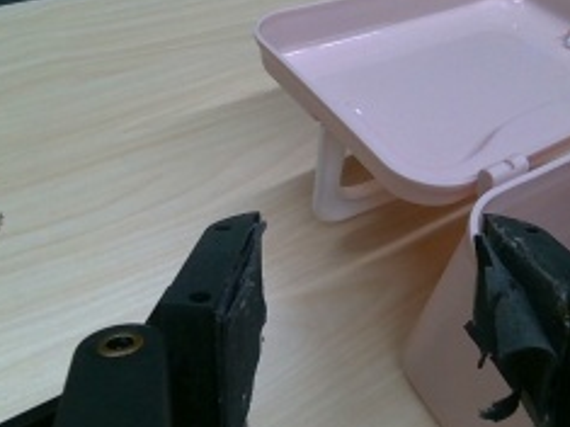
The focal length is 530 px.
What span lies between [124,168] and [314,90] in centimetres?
16.2

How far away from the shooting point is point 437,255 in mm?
328

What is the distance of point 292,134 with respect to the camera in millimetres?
384

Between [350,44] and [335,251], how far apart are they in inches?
4.87

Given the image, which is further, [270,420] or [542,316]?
[270,420]

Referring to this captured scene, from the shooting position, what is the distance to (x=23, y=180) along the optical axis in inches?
13.61

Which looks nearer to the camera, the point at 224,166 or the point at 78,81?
the point at 224,166

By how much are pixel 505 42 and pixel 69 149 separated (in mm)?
291

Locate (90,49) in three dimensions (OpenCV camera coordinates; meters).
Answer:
(-0.150, -0.127, 0.427)

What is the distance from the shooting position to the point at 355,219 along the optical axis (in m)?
0.342

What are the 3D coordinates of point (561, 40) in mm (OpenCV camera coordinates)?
(177, -111, 325)

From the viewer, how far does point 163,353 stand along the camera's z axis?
71 millimetres

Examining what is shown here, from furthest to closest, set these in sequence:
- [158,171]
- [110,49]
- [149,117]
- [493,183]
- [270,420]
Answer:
[110,49] > [149,117] > [158,171] > [270,420] > [493,183]

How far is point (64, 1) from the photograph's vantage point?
0.463 m

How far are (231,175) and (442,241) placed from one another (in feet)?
0.478

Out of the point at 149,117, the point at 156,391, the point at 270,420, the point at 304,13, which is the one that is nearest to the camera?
the point at 156,391

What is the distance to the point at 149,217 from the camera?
0.334 meters

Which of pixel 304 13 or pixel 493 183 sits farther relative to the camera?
pixel 304 13

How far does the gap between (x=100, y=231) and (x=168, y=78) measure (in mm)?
144

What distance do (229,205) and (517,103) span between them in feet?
0.596

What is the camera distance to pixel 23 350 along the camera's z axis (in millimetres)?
279

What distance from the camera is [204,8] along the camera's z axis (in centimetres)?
47.0

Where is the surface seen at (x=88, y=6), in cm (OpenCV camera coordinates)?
(-16.4, -17.4, 46.1)
